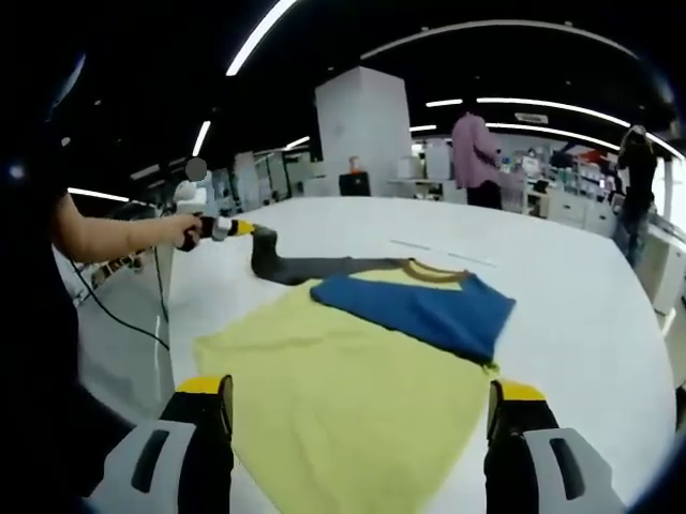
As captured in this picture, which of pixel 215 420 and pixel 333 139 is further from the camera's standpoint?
pixel 333 139

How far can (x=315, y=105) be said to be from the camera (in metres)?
2.916

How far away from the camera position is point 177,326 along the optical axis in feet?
1.131

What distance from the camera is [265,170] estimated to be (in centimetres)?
485.8

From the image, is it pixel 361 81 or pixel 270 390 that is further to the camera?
pixel 361 81

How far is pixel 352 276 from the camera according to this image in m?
0.432

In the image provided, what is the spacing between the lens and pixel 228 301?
1.334ft

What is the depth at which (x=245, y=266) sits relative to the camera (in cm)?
56.8

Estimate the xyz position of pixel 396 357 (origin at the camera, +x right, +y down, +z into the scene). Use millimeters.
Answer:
(46, 94, 246)

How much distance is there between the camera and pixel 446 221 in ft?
2.387

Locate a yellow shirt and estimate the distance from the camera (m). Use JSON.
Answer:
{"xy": [343, 375], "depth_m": 0.231}

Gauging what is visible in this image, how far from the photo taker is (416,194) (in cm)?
307.1

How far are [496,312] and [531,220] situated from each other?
2.289ft

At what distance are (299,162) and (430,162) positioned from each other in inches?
148.30

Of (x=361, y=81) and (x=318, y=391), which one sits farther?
(x=361, y=81)

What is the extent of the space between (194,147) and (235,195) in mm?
1613

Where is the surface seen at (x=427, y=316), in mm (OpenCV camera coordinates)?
(97, 56, 295)

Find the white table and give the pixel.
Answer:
[579,312]

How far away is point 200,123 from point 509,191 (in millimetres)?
5099

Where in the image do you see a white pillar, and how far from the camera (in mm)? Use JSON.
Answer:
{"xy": [360, 129], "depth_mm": 2610}
